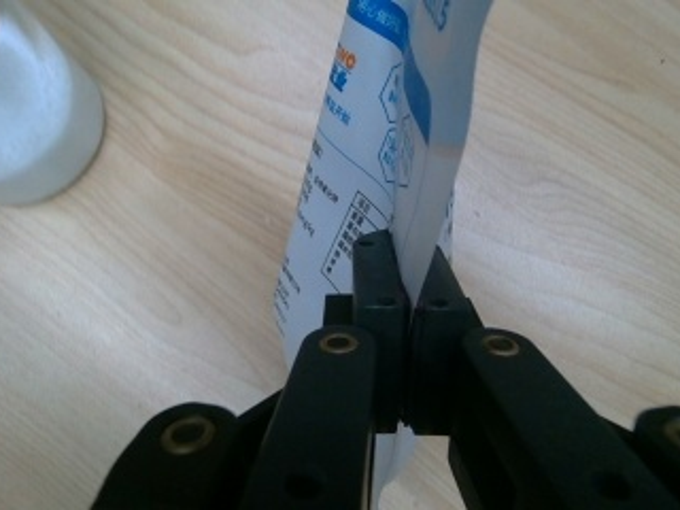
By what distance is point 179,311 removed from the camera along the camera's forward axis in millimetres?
212

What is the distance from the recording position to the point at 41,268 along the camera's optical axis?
0.699 ft

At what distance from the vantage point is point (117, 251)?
0.706 feet

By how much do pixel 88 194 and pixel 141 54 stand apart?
7.4cm

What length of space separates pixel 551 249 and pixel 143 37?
22.6 centimetres

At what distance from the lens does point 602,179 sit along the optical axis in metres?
0.23

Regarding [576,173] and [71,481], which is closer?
[71,481]

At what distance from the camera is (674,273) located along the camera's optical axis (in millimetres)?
222

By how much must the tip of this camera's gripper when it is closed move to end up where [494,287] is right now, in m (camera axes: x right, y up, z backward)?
(0.062, -0.009, -0.107)

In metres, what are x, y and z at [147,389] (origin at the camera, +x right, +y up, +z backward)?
(-0.085, -0.060, -0.208)

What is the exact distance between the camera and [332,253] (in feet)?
0.47

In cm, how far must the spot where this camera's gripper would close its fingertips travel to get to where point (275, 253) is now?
11.4

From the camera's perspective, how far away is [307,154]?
0.736 feet

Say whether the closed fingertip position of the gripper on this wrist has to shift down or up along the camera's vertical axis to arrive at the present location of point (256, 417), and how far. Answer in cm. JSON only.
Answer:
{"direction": "down", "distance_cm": 1.7}

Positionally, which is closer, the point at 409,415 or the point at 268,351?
the point at 409,415

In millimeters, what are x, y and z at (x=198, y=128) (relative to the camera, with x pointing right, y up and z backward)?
(-68, 61, -224)

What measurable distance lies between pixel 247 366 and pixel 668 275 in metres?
0.21

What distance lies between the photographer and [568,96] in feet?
0.76

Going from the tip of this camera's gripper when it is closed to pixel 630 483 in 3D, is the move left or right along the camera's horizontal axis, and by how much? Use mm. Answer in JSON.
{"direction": "right", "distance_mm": 18}

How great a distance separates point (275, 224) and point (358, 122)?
0.11 metres

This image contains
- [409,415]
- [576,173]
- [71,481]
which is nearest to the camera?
[409,415]

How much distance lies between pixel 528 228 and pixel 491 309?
4.4cm

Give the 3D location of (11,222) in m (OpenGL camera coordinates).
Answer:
(-0.151, 0.015, -0.215)

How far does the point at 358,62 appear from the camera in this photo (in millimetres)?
108

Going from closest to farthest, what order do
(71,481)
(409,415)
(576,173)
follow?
(409,415)
(71,481)
(576,173)

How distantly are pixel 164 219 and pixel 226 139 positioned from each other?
48 mm
